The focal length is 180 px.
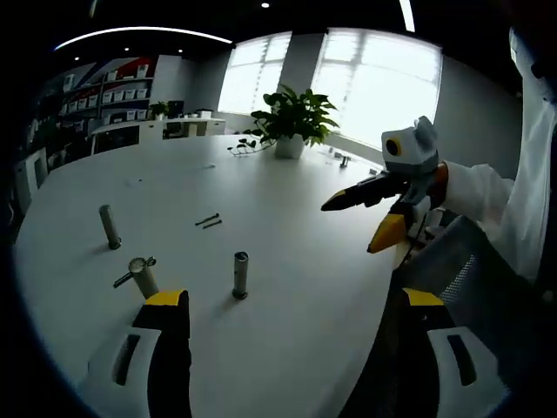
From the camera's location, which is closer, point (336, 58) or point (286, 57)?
point (336, 58)

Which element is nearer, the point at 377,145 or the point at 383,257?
the point at 383,257

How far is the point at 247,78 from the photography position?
290.2 cm

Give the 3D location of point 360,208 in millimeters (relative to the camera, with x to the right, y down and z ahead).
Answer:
(204, -12, 512)

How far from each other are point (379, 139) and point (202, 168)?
224.2 centimetres

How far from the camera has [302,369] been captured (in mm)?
130

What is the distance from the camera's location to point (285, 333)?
0.544ft

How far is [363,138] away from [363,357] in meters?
2.483

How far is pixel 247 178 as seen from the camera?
51.9 centimetres

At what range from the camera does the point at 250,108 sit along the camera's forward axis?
3071mm

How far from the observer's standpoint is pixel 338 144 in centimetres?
234.9

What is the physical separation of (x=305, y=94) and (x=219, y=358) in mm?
929

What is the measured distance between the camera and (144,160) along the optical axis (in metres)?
0.493

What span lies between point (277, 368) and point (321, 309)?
9.4cm

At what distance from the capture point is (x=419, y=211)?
0.168 metres

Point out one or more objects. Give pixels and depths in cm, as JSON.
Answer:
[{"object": "potted plant", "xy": [291, 122], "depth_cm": 74.2}]

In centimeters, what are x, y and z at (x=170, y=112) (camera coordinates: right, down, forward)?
(-223.0, -184.4, 249.1)

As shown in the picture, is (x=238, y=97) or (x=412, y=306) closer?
(x=412, y=306)
